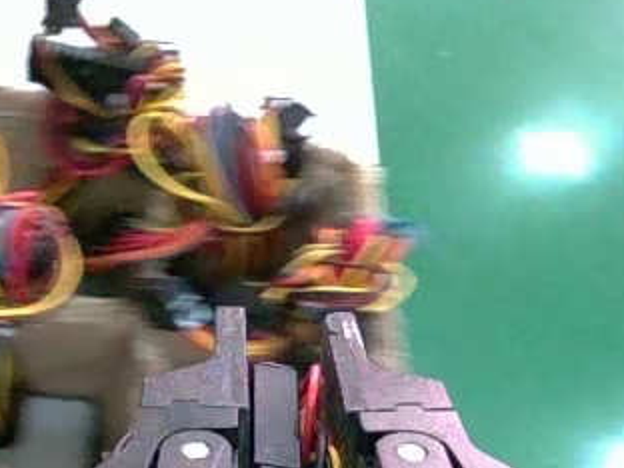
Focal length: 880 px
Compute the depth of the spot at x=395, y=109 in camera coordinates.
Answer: 1.83 m
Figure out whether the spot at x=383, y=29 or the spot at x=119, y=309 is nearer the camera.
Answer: The spot at x=119, y=309
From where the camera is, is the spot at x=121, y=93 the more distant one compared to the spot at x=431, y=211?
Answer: Nope
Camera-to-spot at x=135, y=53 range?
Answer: 0.37 m
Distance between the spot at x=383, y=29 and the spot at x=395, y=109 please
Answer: 0.21 m
